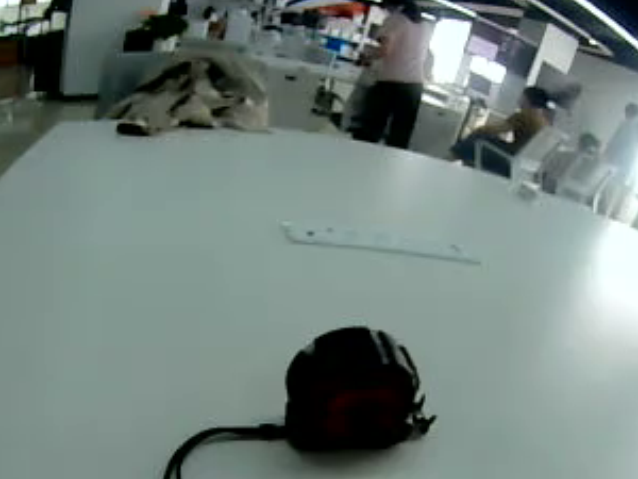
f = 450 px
Input: How much further from the camera does the bench at [583, 350] appear to be than the tape measure at [354, 390]? Tell me briefly.
Output: 0.250 m farther.
Input: How much further from the camera does the spot at [581, 26] appear to be than the spot at [494, 394]? Tell me briefly.
Output: 4.848 m farther.
Input: Need depth of the spot at [245, 352] from the camera. Tell me briefly.
Output: It's about 0.361 m away.
Input: Please compute the straight-line distance between the bench at [583, 350] and the tape measure at [354, 390]. Tell me briefly.
Output: About 0.416 m apart.
Input: Which is nearer to the camera, would you say: the spot at [156, 428] or the spot at [286, 118]? Tell me briefly.
Output: It's the spot at [156, 428].
